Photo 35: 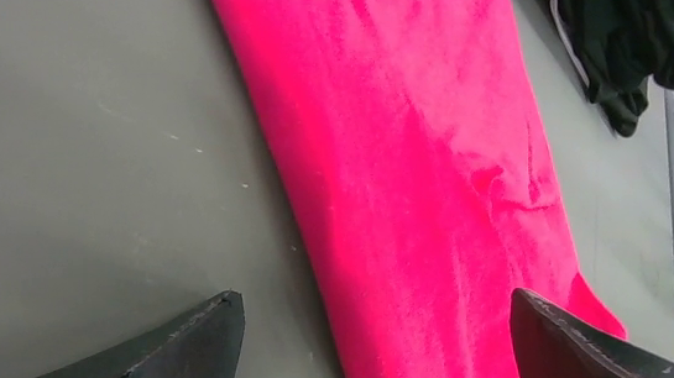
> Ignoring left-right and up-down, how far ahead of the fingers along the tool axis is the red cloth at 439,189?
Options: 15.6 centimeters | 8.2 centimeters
8.2 centimeters
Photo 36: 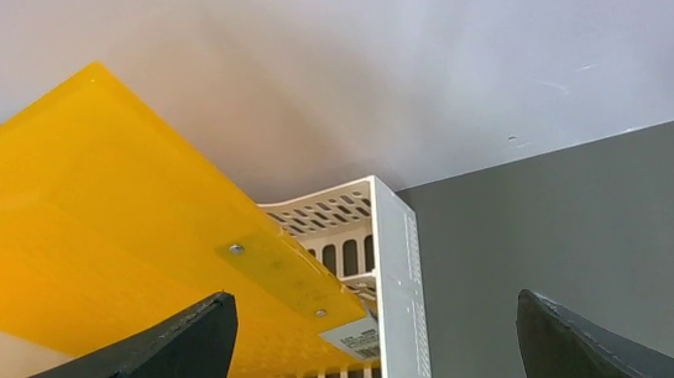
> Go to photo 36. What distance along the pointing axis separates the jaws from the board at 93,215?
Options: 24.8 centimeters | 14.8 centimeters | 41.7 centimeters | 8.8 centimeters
8.8 centimeters
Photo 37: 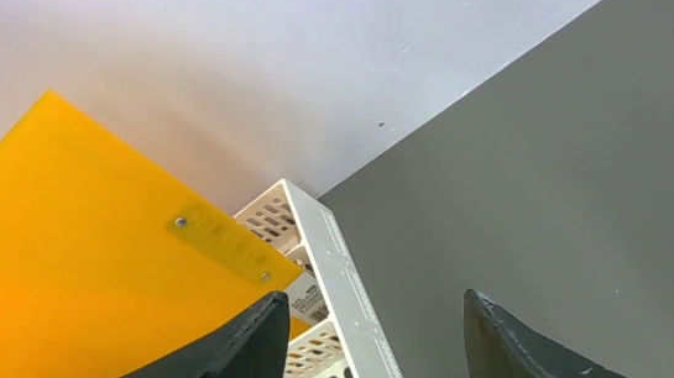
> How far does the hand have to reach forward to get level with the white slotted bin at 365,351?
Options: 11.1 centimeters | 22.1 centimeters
11.1 centimeters
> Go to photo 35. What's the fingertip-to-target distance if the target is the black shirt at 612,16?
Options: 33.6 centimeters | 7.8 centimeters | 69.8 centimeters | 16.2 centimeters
33.6 centimeters
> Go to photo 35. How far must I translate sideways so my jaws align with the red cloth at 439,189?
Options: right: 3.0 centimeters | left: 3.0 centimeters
right: 3.0 centimeters
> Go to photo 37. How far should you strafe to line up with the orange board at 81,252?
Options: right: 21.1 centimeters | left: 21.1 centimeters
left: 21.1 centimeters
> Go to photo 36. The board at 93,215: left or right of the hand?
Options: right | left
left
